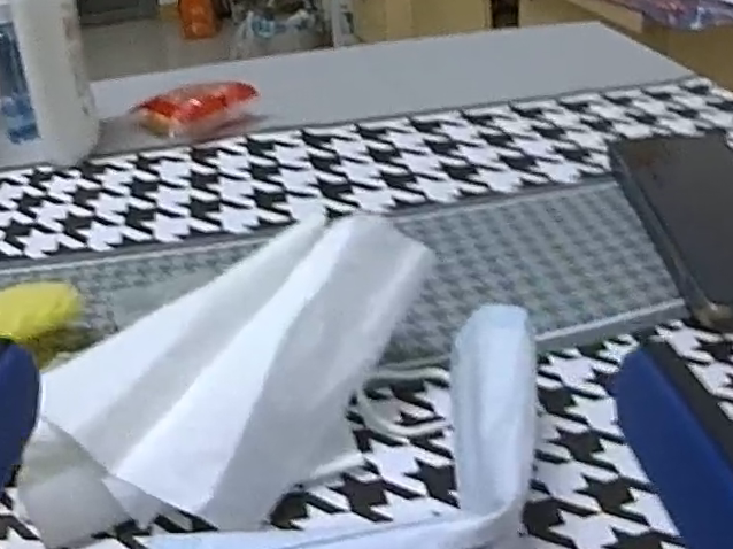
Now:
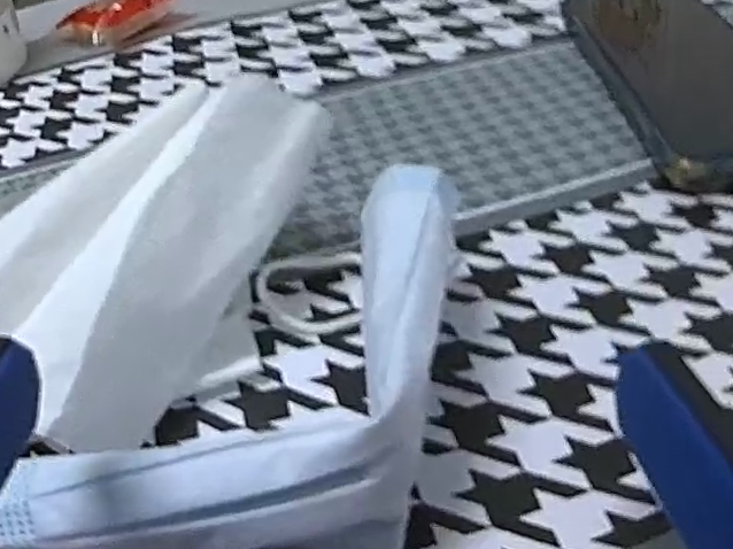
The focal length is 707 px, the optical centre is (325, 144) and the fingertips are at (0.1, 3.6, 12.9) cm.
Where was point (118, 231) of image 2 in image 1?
[260, 346]
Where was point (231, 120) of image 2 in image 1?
[356, 253]
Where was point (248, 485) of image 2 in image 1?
out of view
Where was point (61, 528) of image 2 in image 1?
out of view
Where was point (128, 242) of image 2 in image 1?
[272, 358]
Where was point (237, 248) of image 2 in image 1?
[354, 364]
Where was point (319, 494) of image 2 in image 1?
out of view
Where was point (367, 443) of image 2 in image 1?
[488, 531]
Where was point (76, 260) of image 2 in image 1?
[212, 364]
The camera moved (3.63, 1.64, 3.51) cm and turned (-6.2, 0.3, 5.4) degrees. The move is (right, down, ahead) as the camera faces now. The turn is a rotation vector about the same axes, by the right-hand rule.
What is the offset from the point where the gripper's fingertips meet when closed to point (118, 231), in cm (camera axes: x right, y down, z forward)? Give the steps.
Match in image 1: (260, 346)
Lens distortion: small
Corrected for the turn = (260, 346) rotated by (6.2, -0.3, -5.4) degrees = (273, 271)
Parallax in x = 273 - 118 = 155 px
Pixels from centre = 273 - 325 = -52 px
Depth = (focal length × move right - pixels from centre × move ahead) / parallax = (707 × 3.63 - (-52) × 3.51) / 155 = (2566.41 - (-182.52)) / 155 = 2748.93 / 155 = 17.7 cm
Right of the camera ≈ -5.4 cm
Down from the camera ≈ 2.3 cm
From the fingertips = (right, down, depth) - fingertips = (-5.4, 2.3, 17.7) - (0.1, 3.6, 12.9) = (-5.5, -1.3, 4.8) cm
Between the fingers? no
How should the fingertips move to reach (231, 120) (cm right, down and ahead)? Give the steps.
Match in image 1: (356, 253)
Lens distortion: small
Corrected for the turn = (356, 253) rotated by (6.2, -0.3, -5.4) degrees = (358, 173)
Parallax in x = 358 - 231 = 127 px
Pixels from centre = 358 - 325 = 33 px
Depth = (focal length × move right - pixels from centre × move ahead) / parallax = (707 × 3.63 - 33 × 3.51) / 127 = (2566.41 - 115.83) / 127 = 2450.58 / 127 = 19.3 cm
Right of the camera = (x - centre x) × depth / focal length = (231 - 325) × 19.3 / 707 = -2.6 cm
Down from the camera = (y - centre y) × depth / focal length = (120 - 144) × 19.3 / 707 = -0.7 cm
From the fingertips = (right, down, depth) - fingertips = (-2.6, -0.7, 19.3) - (0.1, 3.6, 12.9) = (-2.7, -4.3, 6.4) cm
Between the fingers? no
